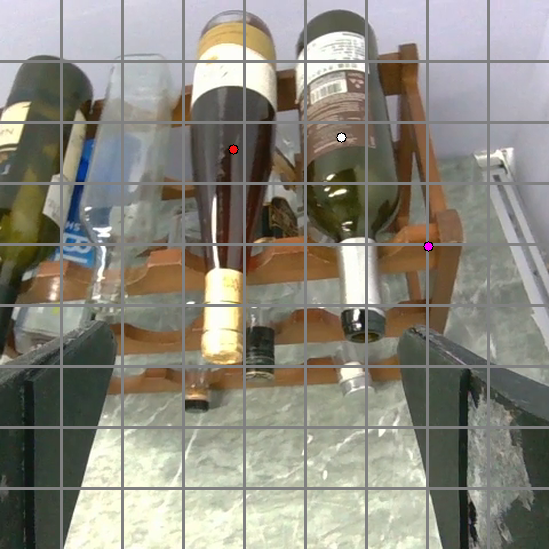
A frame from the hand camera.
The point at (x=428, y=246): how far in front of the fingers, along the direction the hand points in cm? 15.8 cm
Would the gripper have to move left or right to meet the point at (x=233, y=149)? left
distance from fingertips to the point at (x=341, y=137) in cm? 25.1 cm
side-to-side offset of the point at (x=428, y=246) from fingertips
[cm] right: 11.4 cm
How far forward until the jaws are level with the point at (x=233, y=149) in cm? 24.0 cm
